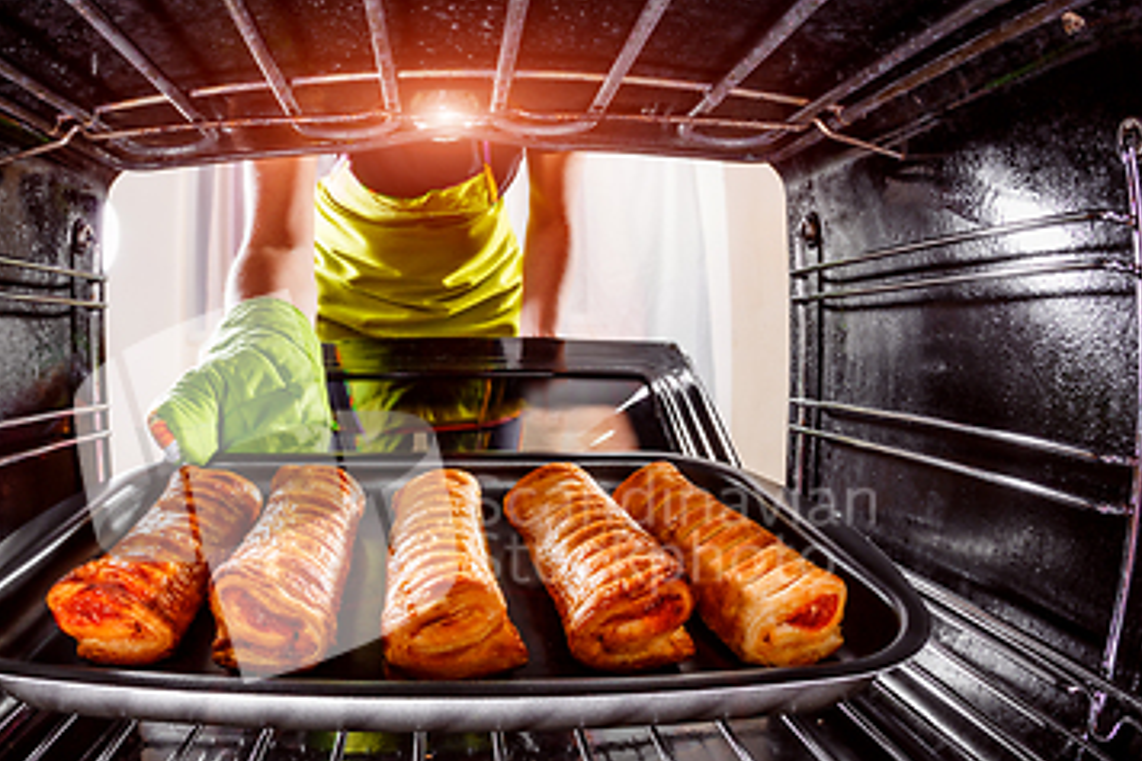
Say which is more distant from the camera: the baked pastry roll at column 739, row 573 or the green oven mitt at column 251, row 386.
The green oven mitt
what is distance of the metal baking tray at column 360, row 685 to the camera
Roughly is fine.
28 cm
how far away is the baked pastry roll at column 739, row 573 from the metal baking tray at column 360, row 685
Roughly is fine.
17 cm
